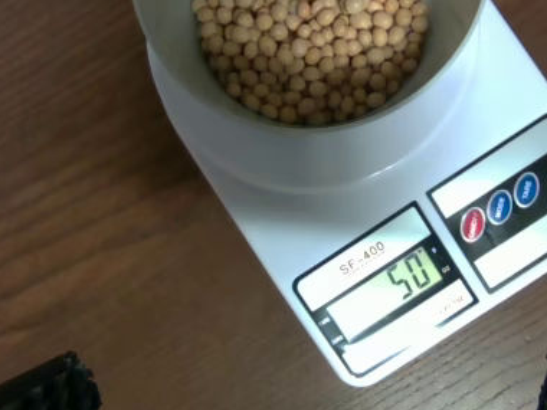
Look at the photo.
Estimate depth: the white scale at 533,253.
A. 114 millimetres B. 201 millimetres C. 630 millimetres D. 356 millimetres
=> B
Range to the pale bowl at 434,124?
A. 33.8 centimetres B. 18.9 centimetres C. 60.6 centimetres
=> B
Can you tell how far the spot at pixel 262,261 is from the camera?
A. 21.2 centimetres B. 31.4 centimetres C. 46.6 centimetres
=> A
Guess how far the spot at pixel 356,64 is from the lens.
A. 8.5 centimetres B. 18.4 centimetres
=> B
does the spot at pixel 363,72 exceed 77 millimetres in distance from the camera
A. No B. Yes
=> B
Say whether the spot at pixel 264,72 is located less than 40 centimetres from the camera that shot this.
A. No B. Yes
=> B
